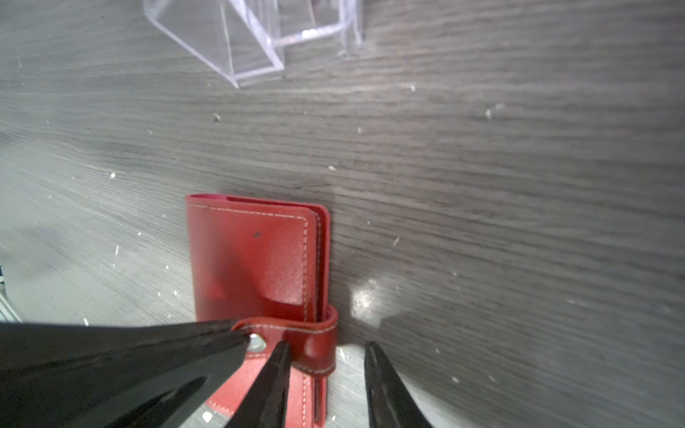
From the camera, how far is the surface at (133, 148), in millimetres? 156
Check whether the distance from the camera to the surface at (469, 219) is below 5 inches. Yes
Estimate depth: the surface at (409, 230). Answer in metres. 0.086
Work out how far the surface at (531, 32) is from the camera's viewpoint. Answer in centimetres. 6.4
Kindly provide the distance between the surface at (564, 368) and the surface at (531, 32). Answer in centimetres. 9.0
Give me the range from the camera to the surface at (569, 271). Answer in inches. 2.7
